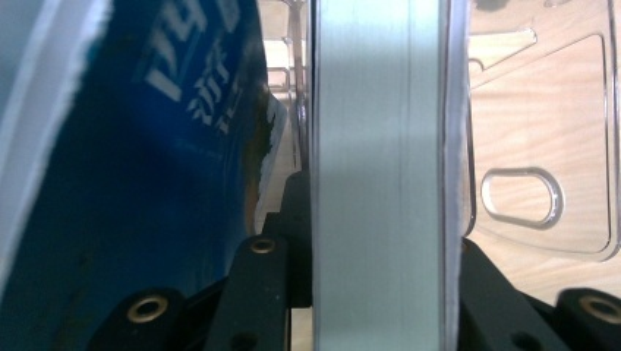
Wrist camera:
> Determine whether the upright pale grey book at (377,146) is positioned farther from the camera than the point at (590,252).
nope
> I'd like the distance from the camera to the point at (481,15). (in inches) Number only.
12.1
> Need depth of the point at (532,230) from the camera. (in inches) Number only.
12.6
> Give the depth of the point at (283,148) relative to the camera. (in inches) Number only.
11.2
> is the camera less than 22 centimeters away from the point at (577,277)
nope
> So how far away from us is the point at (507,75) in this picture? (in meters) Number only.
0.314
